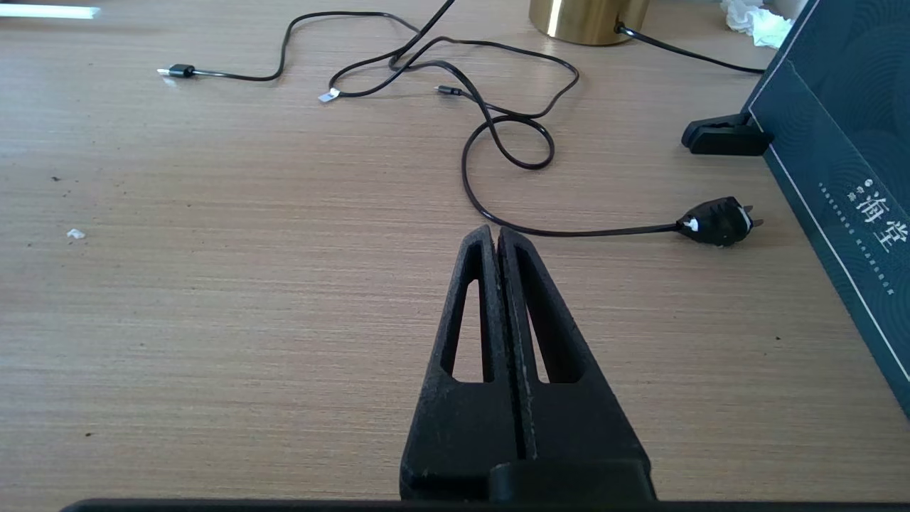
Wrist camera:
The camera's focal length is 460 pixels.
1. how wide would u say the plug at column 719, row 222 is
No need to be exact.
3 cm
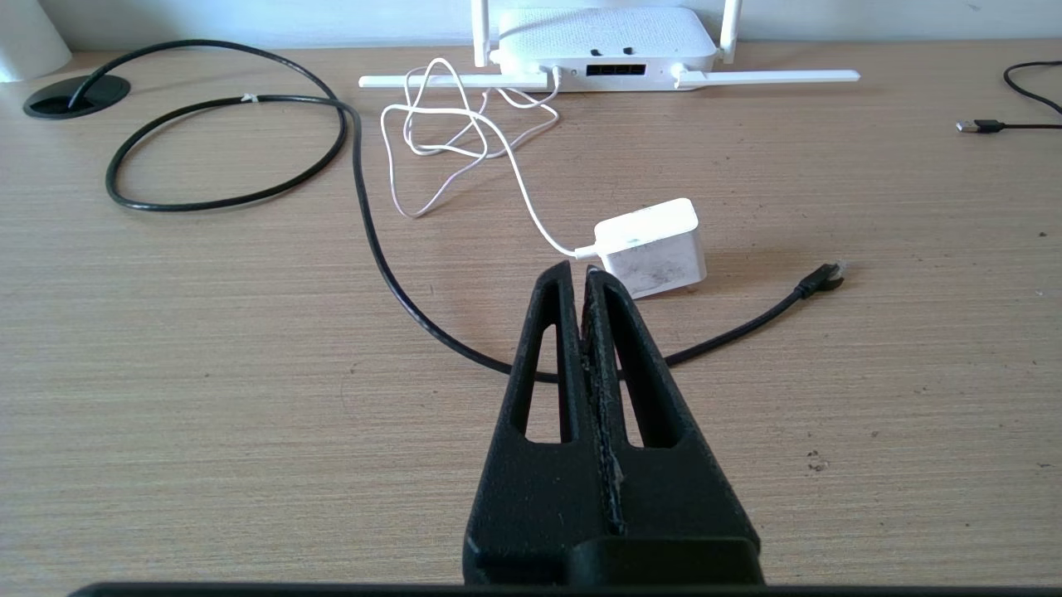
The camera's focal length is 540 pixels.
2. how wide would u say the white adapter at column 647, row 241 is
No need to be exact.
6 cm
